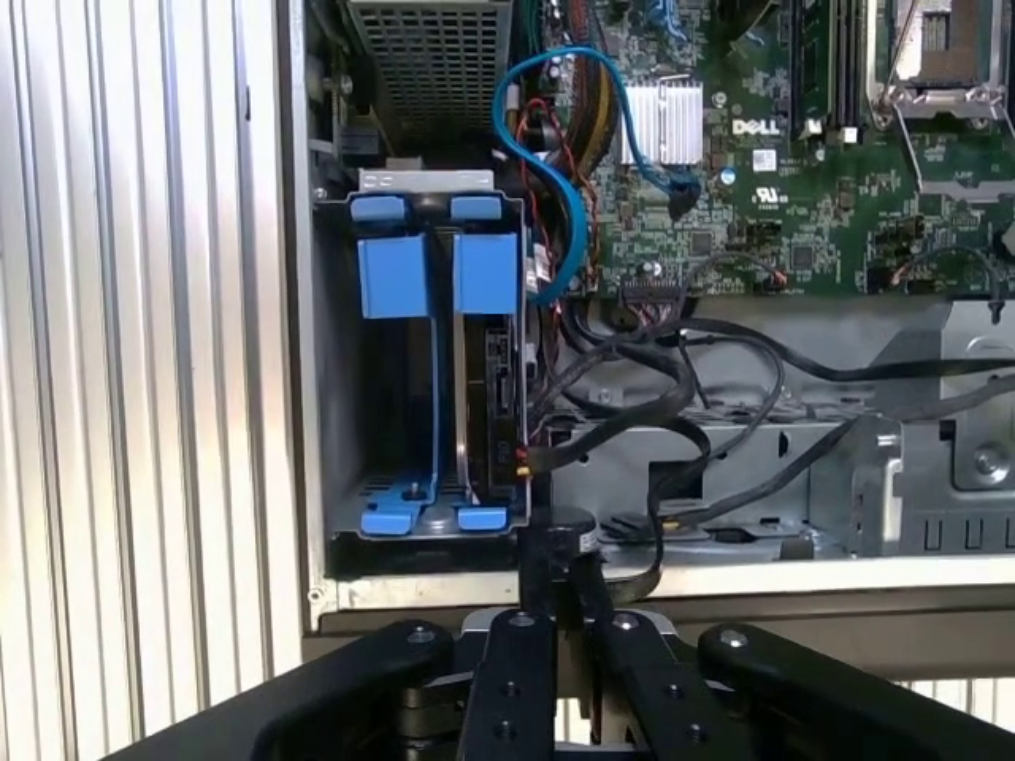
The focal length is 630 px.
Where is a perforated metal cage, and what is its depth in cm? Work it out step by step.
Location: (430, 65)
Opposite edges: (376, 68), (505, 68)
Size in pixels = 505 − 376 = 129 px
Real size ≈ 5.0 cm
Depth = focal length × real size / size in pixels = 630 × 5.0 / 129 = 24.4 cm
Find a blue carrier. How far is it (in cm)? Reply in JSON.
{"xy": [484, 275], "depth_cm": 21.1}
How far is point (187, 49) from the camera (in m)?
0.34
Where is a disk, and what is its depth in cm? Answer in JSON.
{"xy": [495, 382], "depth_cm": 22.1}
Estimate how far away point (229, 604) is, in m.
0.36
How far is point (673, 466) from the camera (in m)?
0.28
